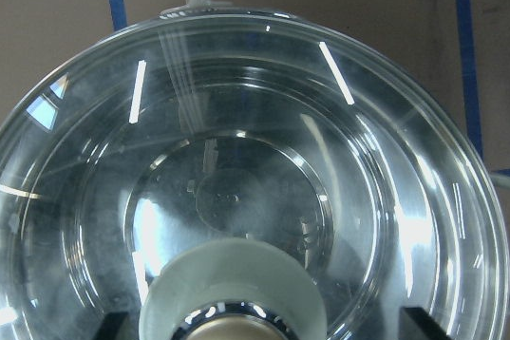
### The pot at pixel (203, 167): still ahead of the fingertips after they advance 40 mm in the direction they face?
yes

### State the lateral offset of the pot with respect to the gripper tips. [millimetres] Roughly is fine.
27 mm to the left

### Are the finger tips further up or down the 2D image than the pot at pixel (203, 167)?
down

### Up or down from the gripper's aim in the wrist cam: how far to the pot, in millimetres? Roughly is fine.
42 mm up

